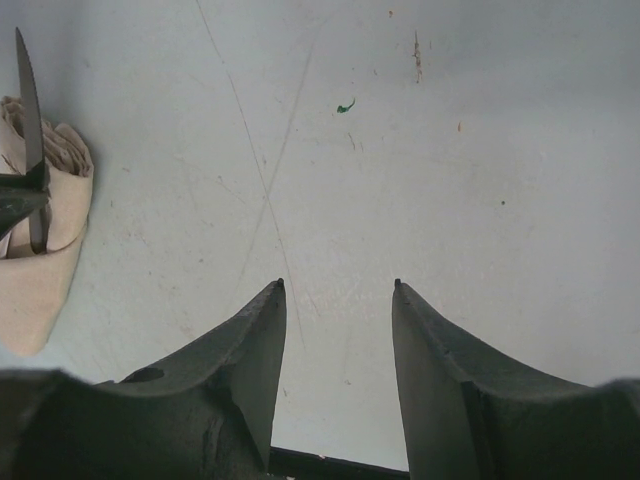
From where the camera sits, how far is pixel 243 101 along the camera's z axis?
10.47 inches

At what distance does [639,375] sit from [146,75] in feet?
1.13

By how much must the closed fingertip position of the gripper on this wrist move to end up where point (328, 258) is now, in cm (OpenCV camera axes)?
(-0.1, -0.5, 12.5)

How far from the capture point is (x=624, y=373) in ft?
0.70

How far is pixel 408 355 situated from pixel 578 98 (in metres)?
0.15

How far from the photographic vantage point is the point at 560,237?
20.7 cm

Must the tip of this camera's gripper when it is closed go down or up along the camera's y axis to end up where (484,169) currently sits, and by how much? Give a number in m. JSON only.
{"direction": "up", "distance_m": 0.053}

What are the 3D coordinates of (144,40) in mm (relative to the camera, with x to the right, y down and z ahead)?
(-114, -130, 286)

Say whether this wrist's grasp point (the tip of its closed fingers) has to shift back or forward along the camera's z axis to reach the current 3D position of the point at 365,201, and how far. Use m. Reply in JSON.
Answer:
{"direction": "forward", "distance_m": 0.101}

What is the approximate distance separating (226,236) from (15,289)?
250 mm

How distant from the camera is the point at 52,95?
345mm

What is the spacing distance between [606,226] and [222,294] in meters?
0.25

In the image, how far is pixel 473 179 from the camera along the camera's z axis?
0.22m

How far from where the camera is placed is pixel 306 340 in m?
0.31

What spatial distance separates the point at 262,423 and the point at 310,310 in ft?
0.63

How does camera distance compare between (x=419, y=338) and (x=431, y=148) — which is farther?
(x=431, y=148)

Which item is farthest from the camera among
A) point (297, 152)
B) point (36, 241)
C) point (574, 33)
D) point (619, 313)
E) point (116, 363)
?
point (116, 363)

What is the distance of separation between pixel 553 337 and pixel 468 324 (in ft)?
0.15

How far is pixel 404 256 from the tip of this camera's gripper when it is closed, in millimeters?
110

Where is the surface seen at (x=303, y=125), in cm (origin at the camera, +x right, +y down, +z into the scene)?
(-0.9, -6.7, 25.3)

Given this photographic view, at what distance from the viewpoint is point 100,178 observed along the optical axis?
0.35 m

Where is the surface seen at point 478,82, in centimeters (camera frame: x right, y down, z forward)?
(7.6, -7.6, 20.2)

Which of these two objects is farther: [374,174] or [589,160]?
[374,174]

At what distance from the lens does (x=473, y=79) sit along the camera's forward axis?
0.20m

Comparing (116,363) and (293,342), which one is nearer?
(293,342)

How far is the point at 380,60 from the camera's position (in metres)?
0.22

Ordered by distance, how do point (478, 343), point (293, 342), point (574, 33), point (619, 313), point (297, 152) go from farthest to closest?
1. point (293, 342)
2. point (297, 152)
3. point (619, 313)
4. point (574, 33)
5. point (478, 343)
